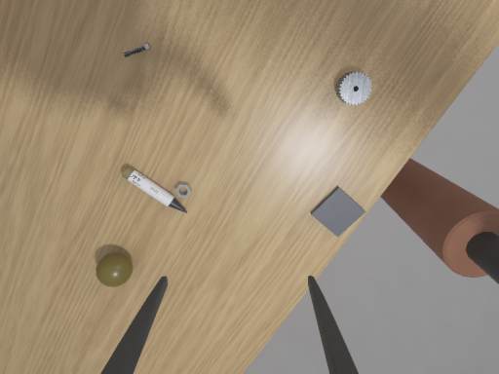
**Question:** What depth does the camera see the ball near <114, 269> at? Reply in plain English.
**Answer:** The depth at the ball near <114, 269> is 0.381 m.

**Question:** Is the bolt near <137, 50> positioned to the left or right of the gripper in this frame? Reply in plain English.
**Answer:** Relative to the end effector, the bolt near <137, 50> falls on the left.

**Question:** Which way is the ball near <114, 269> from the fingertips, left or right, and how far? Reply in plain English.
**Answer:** To be in line with the ball near <114, 269>, the fingertips should slide 0.156 m left.

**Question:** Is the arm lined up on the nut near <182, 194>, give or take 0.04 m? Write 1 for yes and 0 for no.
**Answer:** 0

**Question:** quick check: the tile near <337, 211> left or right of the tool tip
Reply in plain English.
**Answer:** From the hand's current position, the tile near <337, 211> is to the right.

